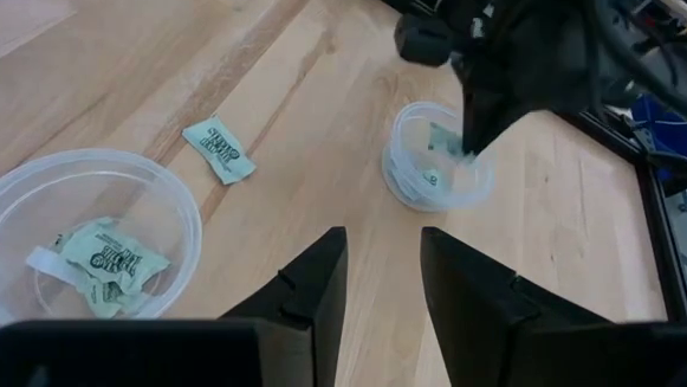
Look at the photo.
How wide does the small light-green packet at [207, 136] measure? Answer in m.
0.029m.
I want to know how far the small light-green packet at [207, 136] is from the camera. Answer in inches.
12.1in.
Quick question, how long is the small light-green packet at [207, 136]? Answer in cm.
5.9cm.
